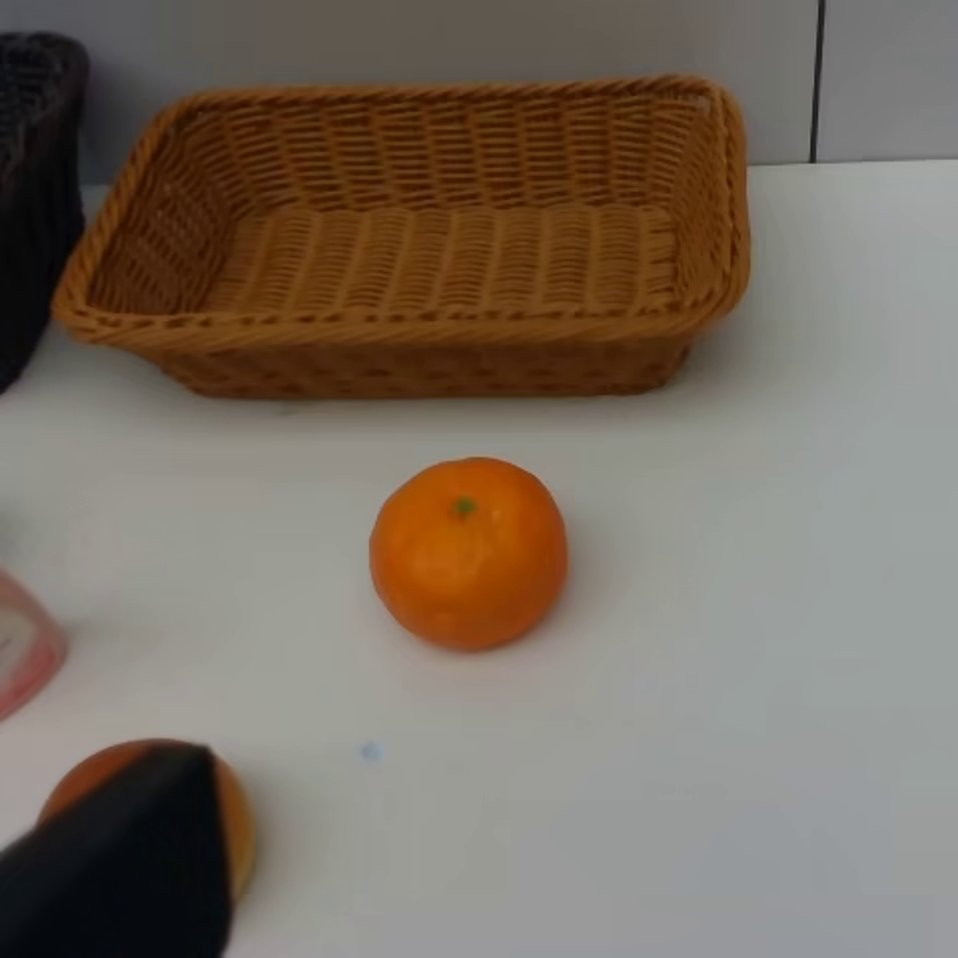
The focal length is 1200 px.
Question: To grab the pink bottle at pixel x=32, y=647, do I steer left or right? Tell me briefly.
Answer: Hmm, left.

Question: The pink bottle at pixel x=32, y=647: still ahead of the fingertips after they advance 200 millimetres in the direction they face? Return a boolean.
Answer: true

